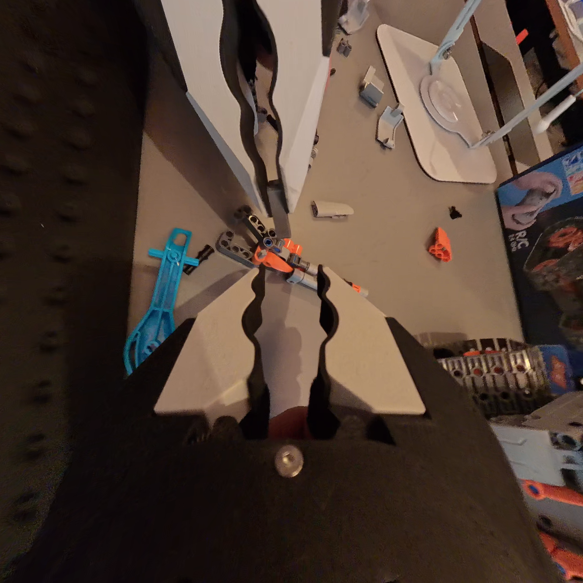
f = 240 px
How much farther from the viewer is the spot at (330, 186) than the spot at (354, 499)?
18.5 cm.
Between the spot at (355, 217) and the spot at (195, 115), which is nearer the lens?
The spot at (195, 115).
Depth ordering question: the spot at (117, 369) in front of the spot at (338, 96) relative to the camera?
Yes.
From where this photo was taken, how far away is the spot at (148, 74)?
18.1 cm.
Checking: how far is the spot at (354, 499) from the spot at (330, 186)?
23.1 cm.
